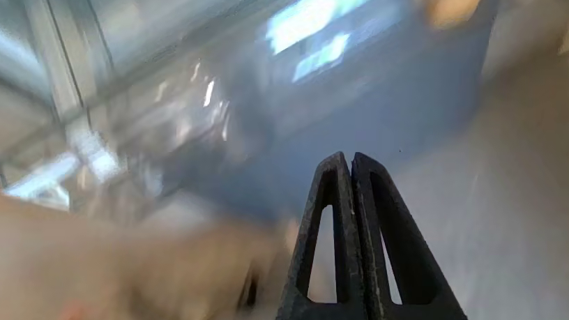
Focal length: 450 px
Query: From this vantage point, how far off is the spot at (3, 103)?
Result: Depth: 56.9 cm.
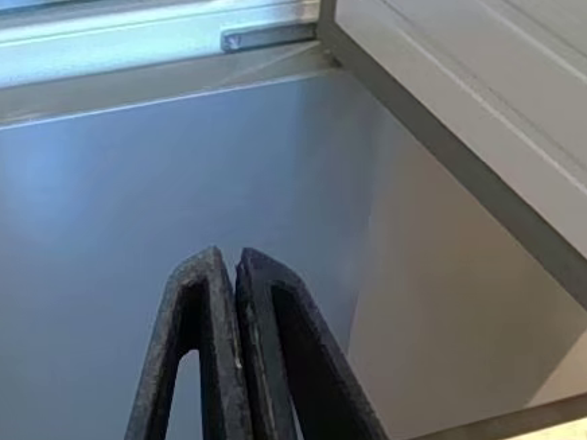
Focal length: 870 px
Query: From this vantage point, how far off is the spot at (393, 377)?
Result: Depth: 120.8 cm.
